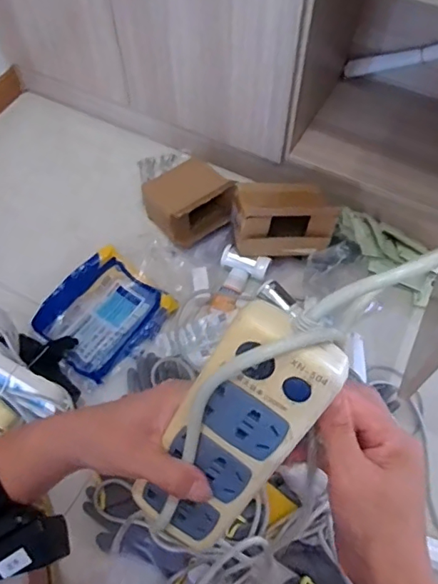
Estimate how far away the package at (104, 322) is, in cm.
100.5
